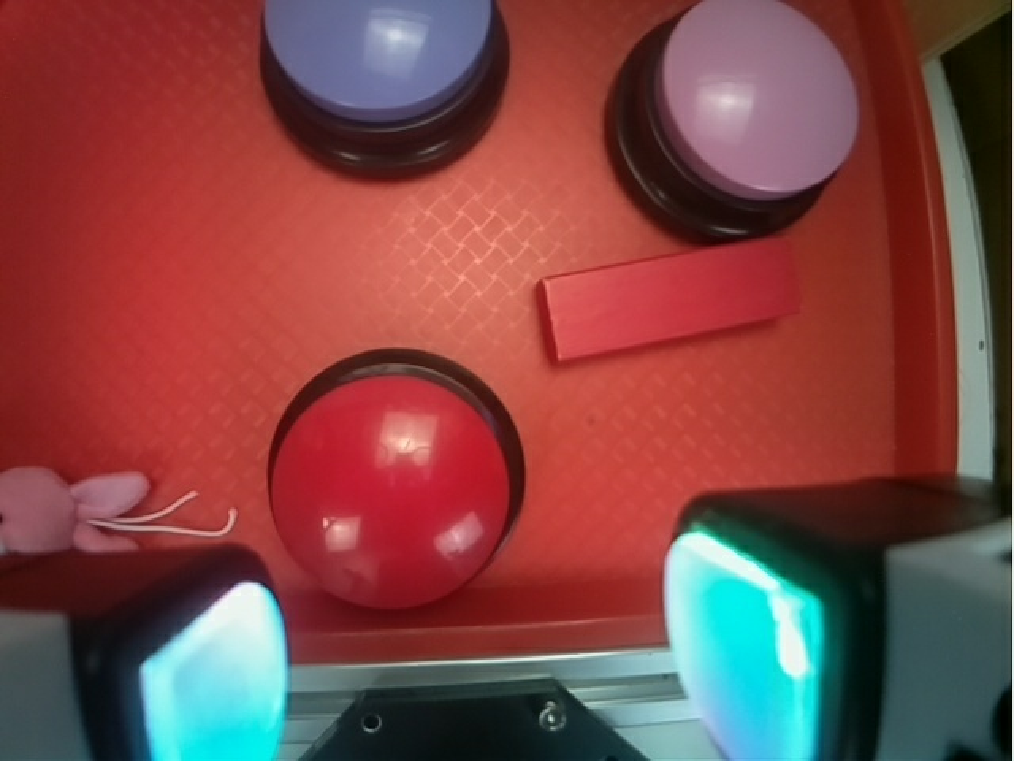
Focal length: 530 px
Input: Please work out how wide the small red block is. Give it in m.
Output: 0.028
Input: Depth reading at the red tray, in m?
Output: 0.185
